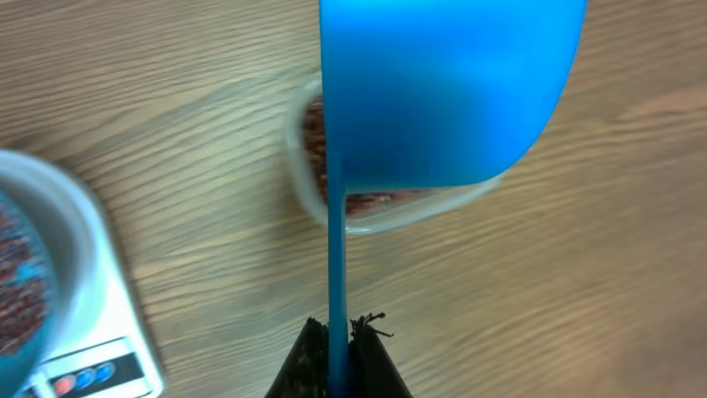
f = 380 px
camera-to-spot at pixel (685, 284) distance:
421 millimetres.
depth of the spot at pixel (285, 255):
333 millimetres.
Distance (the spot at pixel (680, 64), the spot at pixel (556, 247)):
232 millimetres.
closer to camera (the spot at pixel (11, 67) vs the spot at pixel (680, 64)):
The spot at pixel (11, 67).
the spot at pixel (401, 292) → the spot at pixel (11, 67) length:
361 millimetres.
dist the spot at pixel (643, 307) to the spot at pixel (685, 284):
57 millimetres.
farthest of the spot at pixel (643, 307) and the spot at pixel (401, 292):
The spot at pixel (643, 307).
